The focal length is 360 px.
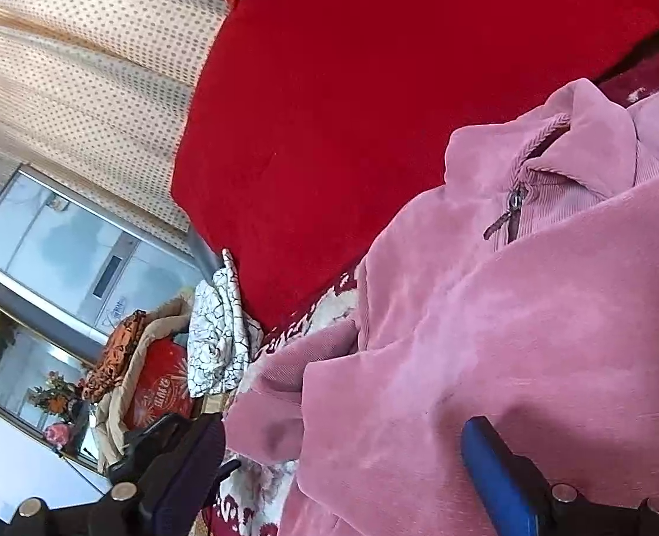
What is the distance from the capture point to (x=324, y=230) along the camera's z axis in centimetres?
60.5

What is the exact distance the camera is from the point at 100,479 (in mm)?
1049

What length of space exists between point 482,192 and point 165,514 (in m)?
0.266

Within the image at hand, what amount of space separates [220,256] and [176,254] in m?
0.564

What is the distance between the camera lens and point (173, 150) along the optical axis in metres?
1.102

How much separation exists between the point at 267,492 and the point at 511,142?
423 mm

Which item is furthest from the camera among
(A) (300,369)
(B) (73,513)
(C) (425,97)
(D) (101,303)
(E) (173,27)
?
(D) (101,303)

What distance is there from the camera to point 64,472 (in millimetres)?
991

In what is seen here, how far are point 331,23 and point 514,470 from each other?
1.820 feet

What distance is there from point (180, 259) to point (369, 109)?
119.7 cm

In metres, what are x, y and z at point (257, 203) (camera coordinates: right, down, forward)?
(-0.148, -0.136, 0.732)

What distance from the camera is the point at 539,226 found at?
182 mm

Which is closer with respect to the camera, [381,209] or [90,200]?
[381,209]

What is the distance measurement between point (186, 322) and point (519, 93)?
3.382 ft

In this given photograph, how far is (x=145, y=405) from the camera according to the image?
837 mm

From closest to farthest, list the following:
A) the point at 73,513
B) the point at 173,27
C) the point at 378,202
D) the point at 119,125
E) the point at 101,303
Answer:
the point at 73,513, the point at 378,202, the point at 173,27, the point at 119,125, the point at 101,303

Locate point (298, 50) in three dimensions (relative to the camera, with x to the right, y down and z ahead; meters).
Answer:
(-0.050, -0.350, 0.500)

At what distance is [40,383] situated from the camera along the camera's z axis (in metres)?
1.215

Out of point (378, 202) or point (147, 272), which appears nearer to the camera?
point (378, 202)

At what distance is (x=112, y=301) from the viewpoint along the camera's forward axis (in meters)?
1.241

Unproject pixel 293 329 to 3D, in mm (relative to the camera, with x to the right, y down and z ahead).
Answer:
(-64, 109, 631)

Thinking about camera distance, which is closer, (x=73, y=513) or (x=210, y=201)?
(x=73, y=513)

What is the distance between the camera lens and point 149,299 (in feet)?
4.329
